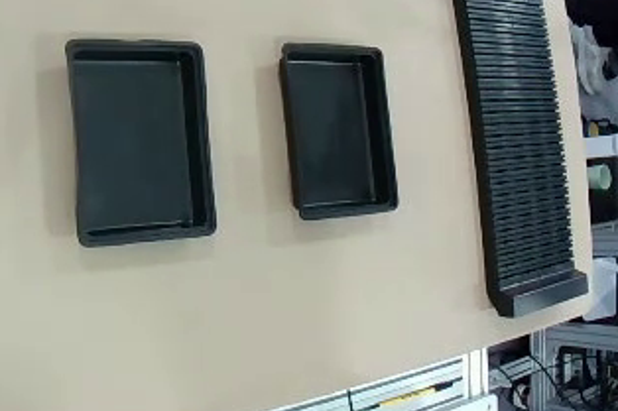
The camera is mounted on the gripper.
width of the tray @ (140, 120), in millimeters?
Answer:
130 mm
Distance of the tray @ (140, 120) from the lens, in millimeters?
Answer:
681 mm
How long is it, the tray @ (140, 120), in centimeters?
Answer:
18.9 cm
